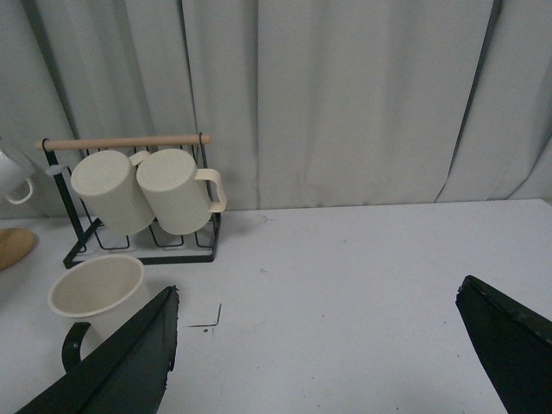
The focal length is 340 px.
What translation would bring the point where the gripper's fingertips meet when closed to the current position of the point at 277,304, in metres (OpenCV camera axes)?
(-0.007, 0.098, 0.346)

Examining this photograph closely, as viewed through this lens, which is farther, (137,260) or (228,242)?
(228,242)

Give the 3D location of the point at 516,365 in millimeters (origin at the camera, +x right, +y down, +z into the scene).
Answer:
(55, 36, 79)

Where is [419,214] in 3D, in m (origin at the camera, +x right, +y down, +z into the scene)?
(0.262, 0.006, 0.626)

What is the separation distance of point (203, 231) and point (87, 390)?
0.522 meters

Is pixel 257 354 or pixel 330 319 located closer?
pixel 257 354

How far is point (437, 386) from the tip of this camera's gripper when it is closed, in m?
0.327

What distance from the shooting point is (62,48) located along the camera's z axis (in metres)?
0.479

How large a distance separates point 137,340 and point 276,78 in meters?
0.468

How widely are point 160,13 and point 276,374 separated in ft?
1.501

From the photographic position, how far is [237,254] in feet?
1.777

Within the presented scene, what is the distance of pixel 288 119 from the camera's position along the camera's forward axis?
0.528 meters

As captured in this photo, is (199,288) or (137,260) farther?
(199,288)

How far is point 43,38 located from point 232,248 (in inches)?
15.92

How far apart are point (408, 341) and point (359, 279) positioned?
11.3 cm

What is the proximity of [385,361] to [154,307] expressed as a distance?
34.9 cm

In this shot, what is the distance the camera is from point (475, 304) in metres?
0.092

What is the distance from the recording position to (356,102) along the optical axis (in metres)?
0.519

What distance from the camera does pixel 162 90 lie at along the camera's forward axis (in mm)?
496

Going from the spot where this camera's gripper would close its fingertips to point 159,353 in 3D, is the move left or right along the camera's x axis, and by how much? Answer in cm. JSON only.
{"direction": "left", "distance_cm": 3.7}

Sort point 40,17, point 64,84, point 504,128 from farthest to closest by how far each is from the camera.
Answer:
point 504,128 → point 64,84 → point 40,17

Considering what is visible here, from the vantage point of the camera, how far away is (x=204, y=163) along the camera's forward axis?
51.1cm

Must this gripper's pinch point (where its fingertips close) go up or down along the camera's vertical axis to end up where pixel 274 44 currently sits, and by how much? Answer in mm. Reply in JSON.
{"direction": "up", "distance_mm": 248}

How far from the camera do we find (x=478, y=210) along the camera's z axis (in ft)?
2.087

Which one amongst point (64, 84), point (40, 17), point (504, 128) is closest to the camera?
point (40, 17)

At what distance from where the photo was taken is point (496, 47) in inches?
18.61

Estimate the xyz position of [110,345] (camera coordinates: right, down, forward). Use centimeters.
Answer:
(-3.6, 2.9, 7.4)
